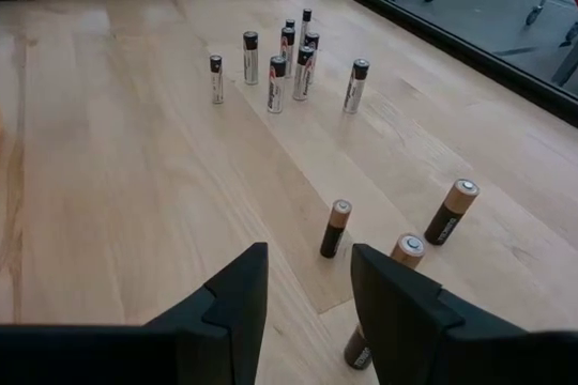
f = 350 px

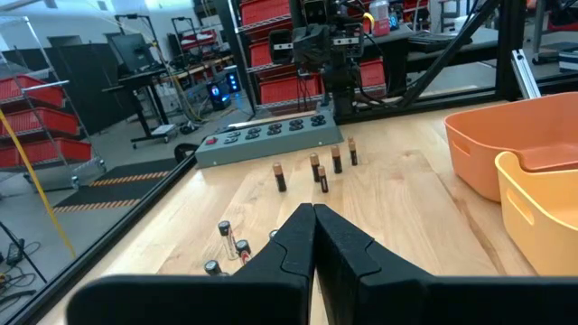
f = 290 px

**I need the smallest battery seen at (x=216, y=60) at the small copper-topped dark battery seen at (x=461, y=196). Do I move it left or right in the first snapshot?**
right

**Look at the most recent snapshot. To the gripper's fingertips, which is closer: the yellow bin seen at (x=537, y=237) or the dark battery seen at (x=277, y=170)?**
the yellow bin

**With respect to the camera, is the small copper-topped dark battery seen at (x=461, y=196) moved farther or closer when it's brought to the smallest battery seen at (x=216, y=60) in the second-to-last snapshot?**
farther

